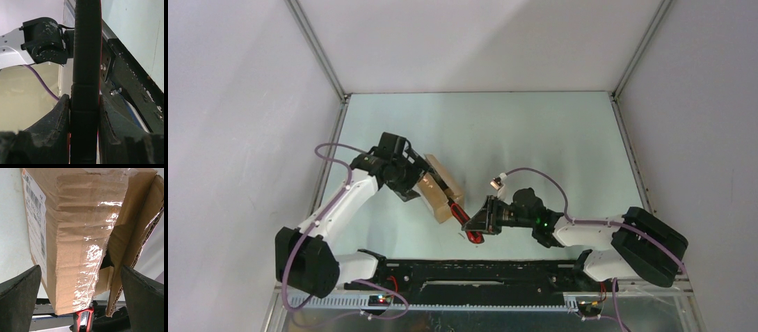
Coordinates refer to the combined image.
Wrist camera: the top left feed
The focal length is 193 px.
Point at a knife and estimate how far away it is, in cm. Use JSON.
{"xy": [86, 47], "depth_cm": 11.1}
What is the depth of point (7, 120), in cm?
112.4
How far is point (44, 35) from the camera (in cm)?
36.4
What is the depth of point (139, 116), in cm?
30.1
